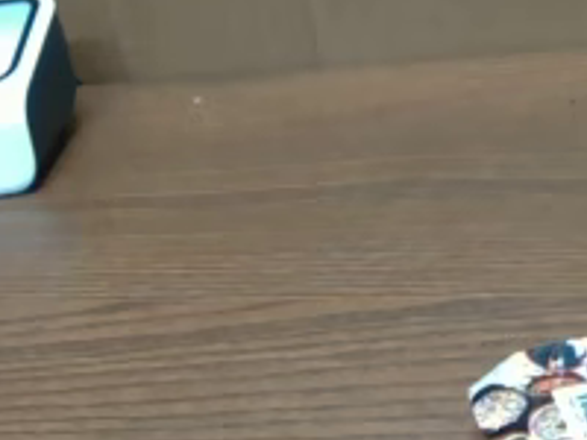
sensor-to-spot at pixel (165, 374) distance	40.8 cm
the spot at pixel (110, 280) depth	47.8 cm
which nearer the spot at pixel (353, 57) or the spot at pixel (101, 379)	the spot at pixel (101, 379)
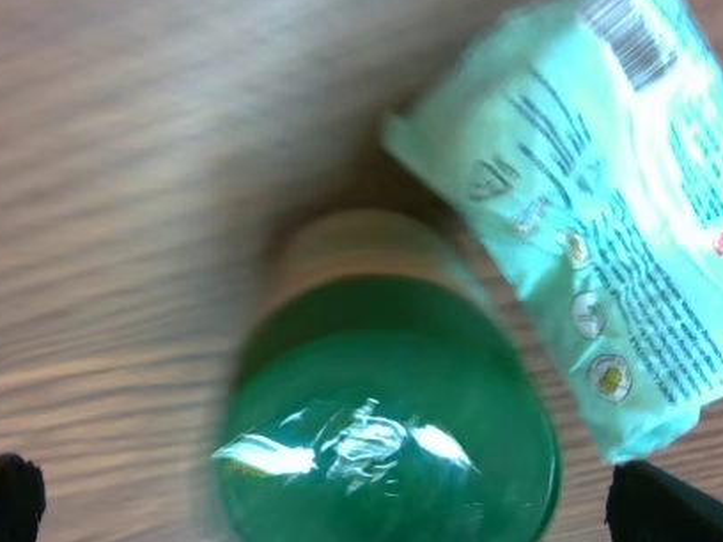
sensor-to-spot at pixel (668, 489) distance	8.3 cm
the spot at pixel (406, 431) depth	9.6 cm
